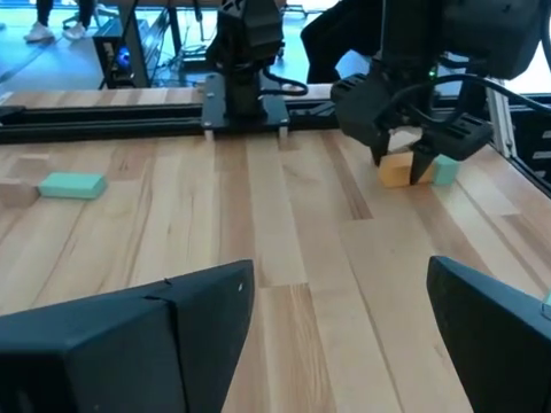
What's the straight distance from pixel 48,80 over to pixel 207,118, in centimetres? They're about 296.1 cm apart.
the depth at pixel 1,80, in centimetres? The depth is 289.7 cm.
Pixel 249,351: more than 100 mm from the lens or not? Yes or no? Yes.
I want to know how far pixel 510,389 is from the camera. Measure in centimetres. That's 6.7 cm.
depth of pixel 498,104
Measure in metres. 0.527 m from the camera.
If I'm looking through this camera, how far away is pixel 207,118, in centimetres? 54.9 cm or so.
